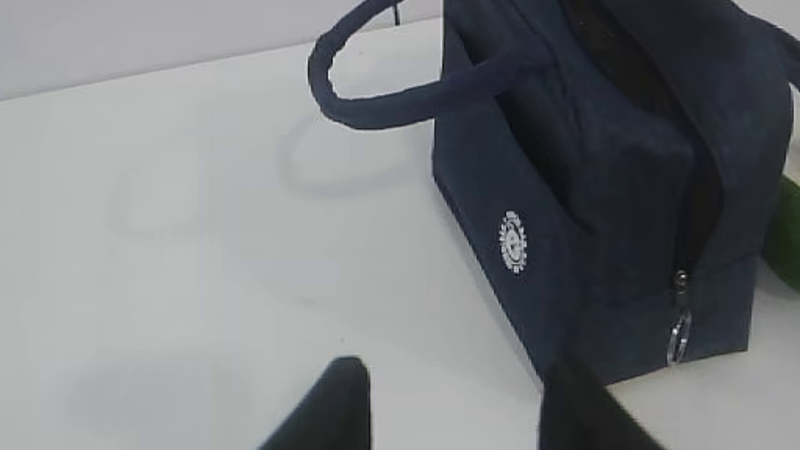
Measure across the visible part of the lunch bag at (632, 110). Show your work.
True size ≈ 21.4 cm
Opposite edges: (470, 244), (749, 14)
Apparent size = √((749 − 470)² + (244 − 14)²) = 362 px
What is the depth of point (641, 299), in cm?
37.8
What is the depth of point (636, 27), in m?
0.377
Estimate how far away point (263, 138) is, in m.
0.610
